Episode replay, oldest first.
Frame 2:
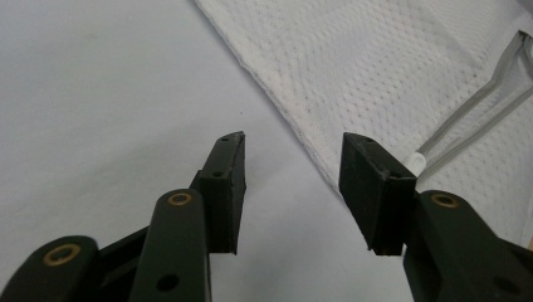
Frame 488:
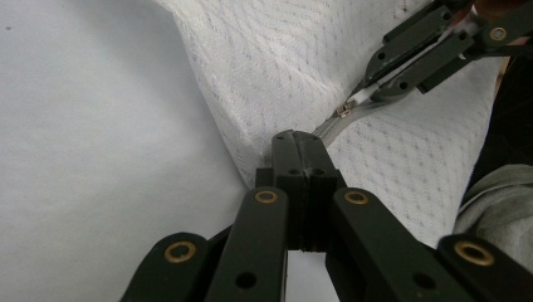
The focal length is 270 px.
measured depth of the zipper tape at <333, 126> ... 123 mm
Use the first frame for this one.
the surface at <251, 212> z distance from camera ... 130 mm
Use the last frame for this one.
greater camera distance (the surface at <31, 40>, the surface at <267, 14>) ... The surface at <267, 14>
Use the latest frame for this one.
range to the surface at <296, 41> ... 124 mm
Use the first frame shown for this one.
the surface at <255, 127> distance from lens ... 145 mm
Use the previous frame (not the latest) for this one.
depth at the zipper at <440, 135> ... 178 mm
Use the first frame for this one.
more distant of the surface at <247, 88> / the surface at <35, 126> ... The surface at <247, 88>
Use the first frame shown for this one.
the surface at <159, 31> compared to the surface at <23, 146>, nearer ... The surface at <23, 146>
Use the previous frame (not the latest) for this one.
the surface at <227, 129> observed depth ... 139 mm
